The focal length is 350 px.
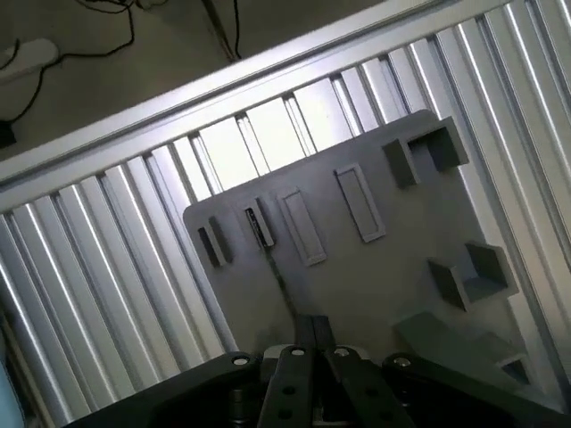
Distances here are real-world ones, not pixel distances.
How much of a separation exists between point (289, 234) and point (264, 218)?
0.022m

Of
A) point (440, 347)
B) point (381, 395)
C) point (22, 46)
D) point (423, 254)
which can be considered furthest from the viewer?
point (22, 46)

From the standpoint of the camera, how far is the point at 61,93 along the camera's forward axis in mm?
1090

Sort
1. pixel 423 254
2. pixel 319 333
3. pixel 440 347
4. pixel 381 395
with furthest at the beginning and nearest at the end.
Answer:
pixel 423 254 → pixel 440 347 → pixel 319 333 → pixel 381 395

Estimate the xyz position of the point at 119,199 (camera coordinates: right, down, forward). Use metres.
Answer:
(-0.130, -0.015, 0.275)

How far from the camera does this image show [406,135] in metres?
0.228

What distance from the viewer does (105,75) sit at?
1.087 metres

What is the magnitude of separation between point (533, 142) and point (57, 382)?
1.393ft

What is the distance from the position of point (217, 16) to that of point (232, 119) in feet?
3.185

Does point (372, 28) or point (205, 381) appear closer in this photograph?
point (205, 381)

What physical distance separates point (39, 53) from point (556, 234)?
135.9 cm

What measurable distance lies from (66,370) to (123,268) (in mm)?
96

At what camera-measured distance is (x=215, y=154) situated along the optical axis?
10.77 inches

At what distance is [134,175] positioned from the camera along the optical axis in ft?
0.901

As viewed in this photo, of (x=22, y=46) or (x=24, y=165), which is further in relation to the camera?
(x=22, y=46)

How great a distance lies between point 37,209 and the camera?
27.6 centimetres

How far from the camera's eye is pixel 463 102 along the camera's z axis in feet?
0.892

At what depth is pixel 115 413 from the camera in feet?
0.247

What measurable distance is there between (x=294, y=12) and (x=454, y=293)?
105.7cm

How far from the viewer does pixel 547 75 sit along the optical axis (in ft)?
0.890

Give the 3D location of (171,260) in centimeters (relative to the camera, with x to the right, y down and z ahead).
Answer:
(-8.9, 3.4, 27.7)

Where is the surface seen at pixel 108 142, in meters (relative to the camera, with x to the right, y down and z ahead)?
(-0.142, -0.061, 0.280)
